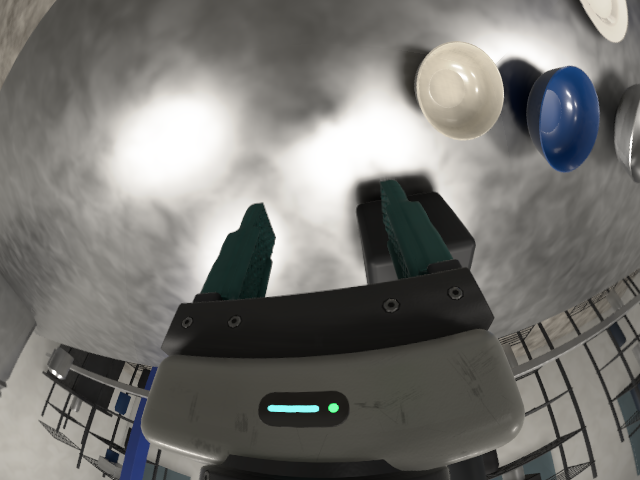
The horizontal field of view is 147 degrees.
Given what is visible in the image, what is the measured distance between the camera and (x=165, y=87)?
189 mm

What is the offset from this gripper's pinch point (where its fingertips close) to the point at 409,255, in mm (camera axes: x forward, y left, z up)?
(-65, -30, -24)

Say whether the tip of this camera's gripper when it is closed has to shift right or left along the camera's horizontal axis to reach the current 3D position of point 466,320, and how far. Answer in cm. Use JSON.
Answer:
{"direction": "right", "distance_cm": 3.2}

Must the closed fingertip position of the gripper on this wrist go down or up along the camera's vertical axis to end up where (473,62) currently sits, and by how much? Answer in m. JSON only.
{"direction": "up", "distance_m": 0.145}

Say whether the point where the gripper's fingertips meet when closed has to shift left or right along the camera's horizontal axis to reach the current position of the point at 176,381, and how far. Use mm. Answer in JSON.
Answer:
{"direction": "left", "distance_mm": 40}

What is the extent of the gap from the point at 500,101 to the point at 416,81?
0.284ft

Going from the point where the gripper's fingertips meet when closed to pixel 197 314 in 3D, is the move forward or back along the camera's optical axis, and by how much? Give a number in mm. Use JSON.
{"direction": "back", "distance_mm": 82}

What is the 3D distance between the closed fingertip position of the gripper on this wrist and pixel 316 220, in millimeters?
136

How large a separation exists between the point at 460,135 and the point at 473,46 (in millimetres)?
84

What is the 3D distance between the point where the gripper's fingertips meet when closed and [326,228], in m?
0.143

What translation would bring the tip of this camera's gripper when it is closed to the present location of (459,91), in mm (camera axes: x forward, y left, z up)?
(34, -133, 126)

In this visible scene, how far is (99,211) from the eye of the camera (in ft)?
0.909

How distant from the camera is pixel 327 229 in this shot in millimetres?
296

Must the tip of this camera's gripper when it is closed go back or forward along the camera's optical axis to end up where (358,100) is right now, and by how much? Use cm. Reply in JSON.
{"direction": "forward", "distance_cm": 5.4}

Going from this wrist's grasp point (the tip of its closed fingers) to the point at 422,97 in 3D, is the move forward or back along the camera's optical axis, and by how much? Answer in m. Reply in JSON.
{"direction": "forward", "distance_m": 0.038}

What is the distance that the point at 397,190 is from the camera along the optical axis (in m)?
0.125

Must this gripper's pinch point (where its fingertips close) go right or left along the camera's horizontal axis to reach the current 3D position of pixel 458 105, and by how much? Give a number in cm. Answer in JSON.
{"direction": "right", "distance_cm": 13.4}

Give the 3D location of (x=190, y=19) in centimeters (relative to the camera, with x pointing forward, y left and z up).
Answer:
(14.9, 12.4, 21.1)

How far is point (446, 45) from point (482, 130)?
8.4cm

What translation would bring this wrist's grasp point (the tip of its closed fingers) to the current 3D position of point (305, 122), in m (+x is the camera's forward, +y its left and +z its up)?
(0.068, 0.017, 0.095)
